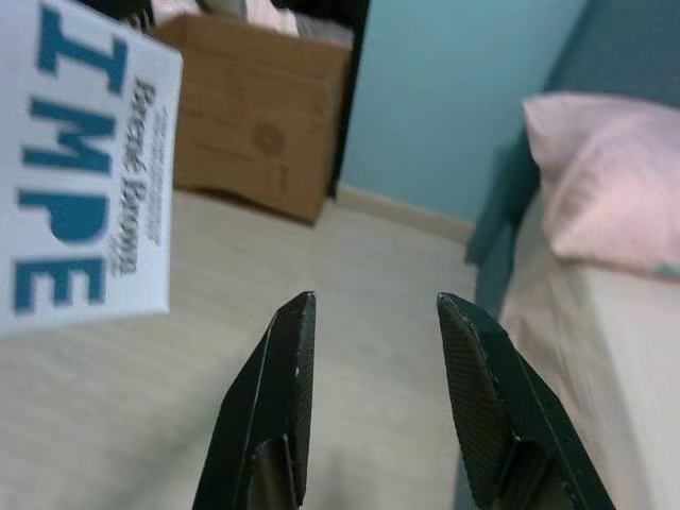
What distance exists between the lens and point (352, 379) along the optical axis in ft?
2.81

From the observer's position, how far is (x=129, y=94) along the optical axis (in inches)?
8.03

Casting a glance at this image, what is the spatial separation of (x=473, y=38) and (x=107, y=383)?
961mm

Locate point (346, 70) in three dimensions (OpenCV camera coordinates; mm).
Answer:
(12, -410, 973)

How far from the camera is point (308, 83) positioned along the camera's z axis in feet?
2.80

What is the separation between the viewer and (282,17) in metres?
1.22

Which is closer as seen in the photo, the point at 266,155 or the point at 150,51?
the point at 150,51

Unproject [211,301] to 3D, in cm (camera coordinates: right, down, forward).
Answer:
(-27.5, 10.0, 92.7)

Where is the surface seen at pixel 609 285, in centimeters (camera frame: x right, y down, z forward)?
(34.7, 4.0, 56.7)

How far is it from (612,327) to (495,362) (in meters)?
0.52

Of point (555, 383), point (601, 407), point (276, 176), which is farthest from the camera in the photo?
point (276, 176)

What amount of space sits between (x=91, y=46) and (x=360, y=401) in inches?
29.97

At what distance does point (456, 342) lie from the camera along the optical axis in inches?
3.71

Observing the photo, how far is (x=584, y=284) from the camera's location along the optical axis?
0.57 meters

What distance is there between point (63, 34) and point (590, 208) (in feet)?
1.93

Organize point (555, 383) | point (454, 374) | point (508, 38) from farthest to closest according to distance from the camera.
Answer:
point (508, 38) > point (555, 383) > point (454, 374)

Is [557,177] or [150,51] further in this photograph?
[557,177]

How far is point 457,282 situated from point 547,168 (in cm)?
43.2

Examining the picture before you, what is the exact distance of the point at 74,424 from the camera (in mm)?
759

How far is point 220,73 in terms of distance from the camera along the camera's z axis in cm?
87.7

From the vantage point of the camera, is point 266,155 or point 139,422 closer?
point 139,422

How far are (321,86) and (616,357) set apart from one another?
2.211 ft

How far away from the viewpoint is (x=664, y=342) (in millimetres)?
504
